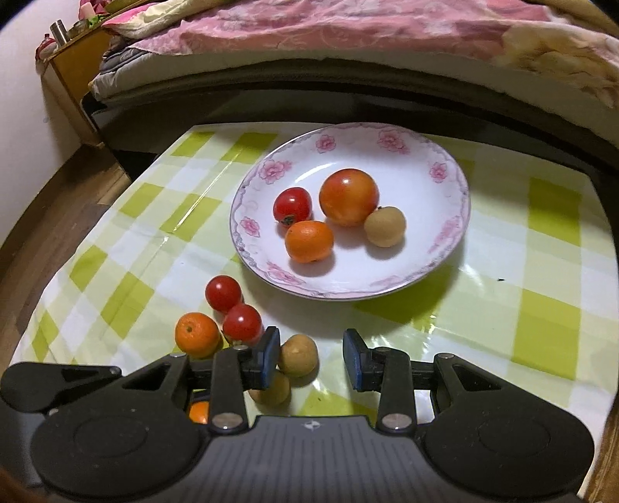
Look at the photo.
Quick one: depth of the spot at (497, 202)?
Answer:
Roughly 204 mm
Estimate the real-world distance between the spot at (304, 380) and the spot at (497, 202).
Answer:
Roughly 209 mm
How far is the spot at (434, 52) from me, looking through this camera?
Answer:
Roughly 168 mm
